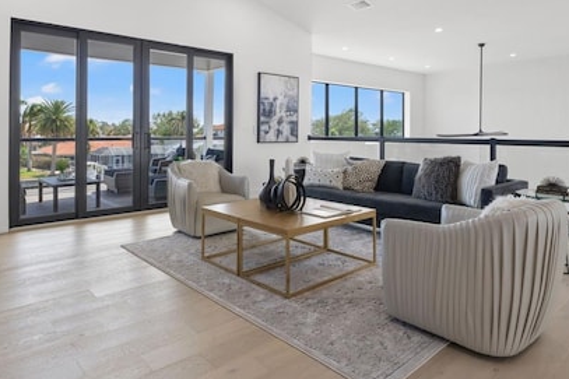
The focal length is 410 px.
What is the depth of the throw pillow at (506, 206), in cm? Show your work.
Endpoints: (481, 212), (533, 201)
Real size ≈ 27.3 cm
Size in pixels = √((533 − 481)² + (212 − 201)²) = 53 px
Distance = focal length × real size ÷ size in pixels = 410 × 27.3 ÷ 53 = 211.2 cm
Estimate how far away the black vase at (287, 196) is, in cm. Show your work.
Endpoints: (289, 175), (289, 211)
Real size ≈ 30.0 cm
Size in pixels = 211 − 175 = 36 px
Distance = focal length × real size ÷ size in pixels = 410 × 30.0 ÷ 36 = 341.7 cm
